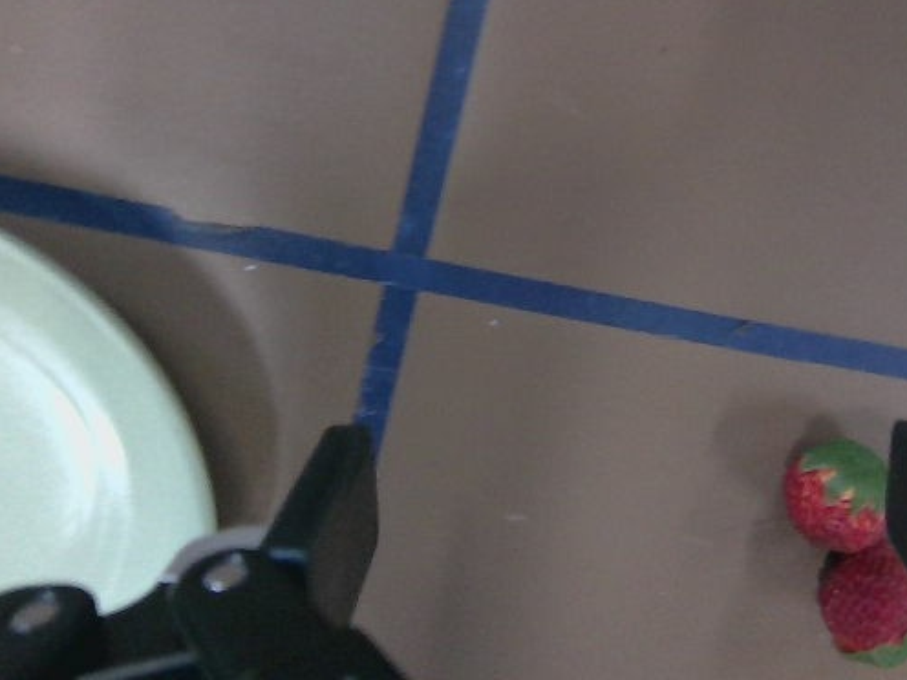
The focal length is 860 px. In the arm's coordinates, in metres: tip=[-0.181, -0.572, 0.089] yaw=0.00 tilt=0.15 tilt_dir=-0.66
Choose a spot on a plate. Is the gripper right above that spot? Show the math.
Plate: at (86, 474)
Where the gripper would land: (577, 284)
Error right in the image ≈ -0.138 m
Error up in the image ≈ -0.046 m
Image right, in the arm's axes = (cos(yaw), sin(yaw)) = (cos(0.00), sin(0.00)) = (1.000, 0.000)
Image up, in the arm's axes = (-sin(yaw), cos(yaw)) = (0.000, 1.000)
Move = error right * image right + error up * image up = -0.138 * (1.000, 0.000) + (-0.046) * (0.000, 1.000) = (-0.138, -0.046) m
New position = tip + move = (-0.181, -0.572) + (-0.138, -0.046) = (-0.319, -0.618) m
Length of the move = sqrt((-0.138)^2 + (-0.046)^2) = 0.145 m
Lined up (within 0.02 m)? 0.145 >= 0.02, so no
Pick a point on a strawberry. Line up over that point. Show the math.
Strawberry: at (834, 487)
Where the gripper would land: (577, 284)
Error right in the image ≈ 0.072 m
Error up in the image ≈ -0.058 m
Image right, in the arm's axes = (cos(yaw), sin(yaw)) = (cos(0.00), sin(0.00)) = (1.000, 0.000)
Image up, in the arm's axes = (-sin(yaw), cos(yaw)) = (0.000, 1.000)
Move = error right * image right + error up * image up = 0.072 * (1.000, 0.000) + (-0.058) * (0.000, 1.000) = (0.072, -0.058) m
New position = tip + move = (-0.181, -0.572) + (0.072, -0.058) = (-0.109, -0.630) m
Length of the move = sqrt(0.072^2 + (-0.058)^2) = 0.092 m
Already lined up (within 0.02 m)? 0.092 >= 0.02, so no
